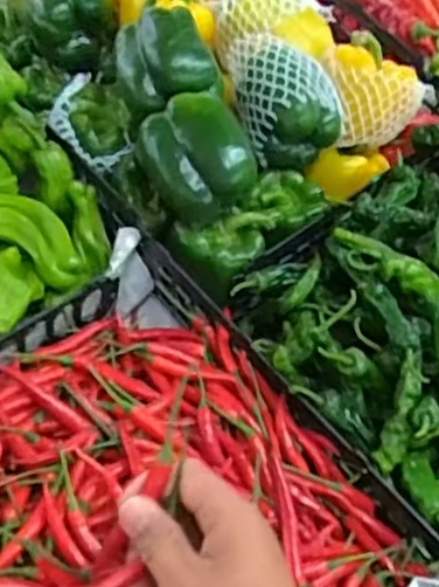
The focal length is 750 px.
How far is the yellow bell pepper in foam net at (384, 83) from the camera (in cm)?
76.0
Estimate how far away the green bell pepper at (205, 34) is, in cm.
68.2
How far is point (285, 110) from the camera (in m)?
0.69
